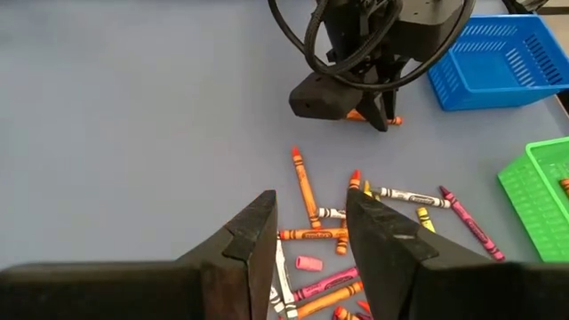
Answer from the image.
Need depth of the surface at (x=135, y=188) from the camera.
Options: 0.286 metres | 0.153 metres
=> 0.286 metres
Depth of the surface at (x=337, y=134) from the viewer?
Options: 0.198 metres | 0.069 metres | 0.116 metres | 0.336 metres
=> 0.336 metres
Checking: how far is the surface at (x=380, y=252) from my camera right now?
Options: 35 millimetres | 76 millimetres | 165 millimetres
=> 76 millimetres
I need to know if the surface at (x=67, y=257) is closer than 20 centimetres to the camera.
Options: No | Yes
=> No
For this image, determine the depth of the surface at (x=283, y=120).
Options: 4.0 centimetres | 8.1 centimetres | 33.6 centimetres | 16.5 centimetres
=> 33.6 centimetres
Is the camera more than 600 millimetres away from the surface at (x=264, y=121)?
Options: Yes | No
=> No
